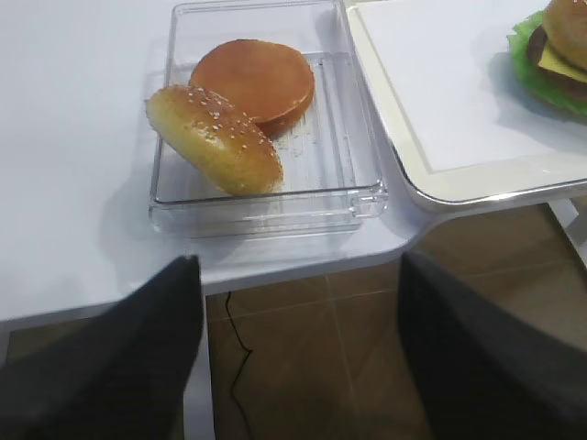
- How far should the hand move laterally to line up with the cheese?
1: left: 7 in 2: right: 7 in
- 2
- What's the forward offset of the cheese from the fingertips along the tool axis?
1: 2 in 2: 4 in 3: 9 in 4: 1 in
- 3
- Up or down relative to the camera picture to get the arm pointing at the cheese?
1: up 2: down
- 1
